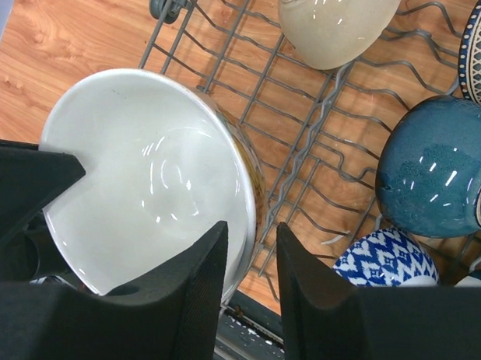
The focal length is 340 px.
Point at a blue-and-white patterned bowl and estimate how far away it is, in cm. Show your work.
Pixel: (385, 260)
Edges: (339, 257), (429, 256)
Span in pixels = sqrt((429 - 339)^2 + (257 - 256)^2) = 90 px
True span ≈ 7.8 cm
Depth = focal length * true span / span in pixels = 340 * 7.8 / 90 = 29.5 cm
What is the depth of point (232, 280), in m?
0.14
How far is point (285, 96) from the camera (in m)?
0.38
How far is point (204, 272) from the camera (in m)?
0.09
